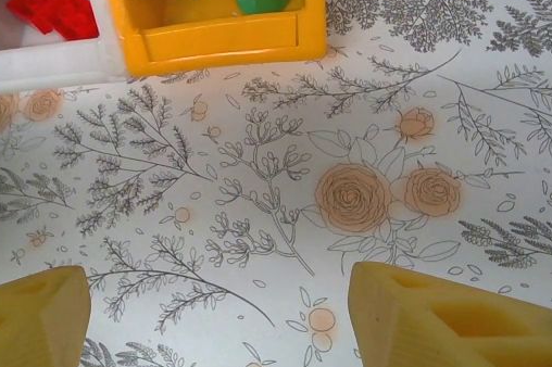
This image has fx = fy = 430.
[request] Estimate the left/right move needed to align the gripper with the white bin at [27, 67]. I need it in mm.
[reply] Left: 120 mm
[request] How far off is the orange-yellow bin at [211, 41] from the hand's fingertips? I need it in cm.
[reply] Around 17.5 cm
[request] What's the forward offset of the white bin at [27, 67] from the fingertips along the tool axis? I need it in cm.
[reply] Around 19.4 cm
